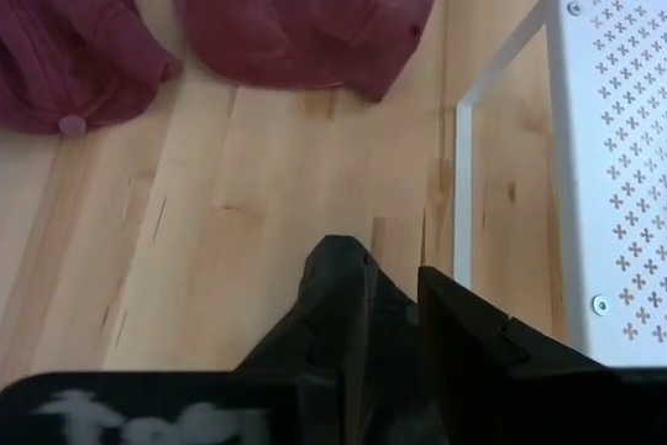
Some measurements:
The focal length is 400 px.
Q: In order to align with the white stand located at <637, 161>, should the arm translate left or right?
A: Right
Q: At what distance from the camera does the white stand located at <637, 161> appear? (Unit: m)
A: Around 0.210 meters
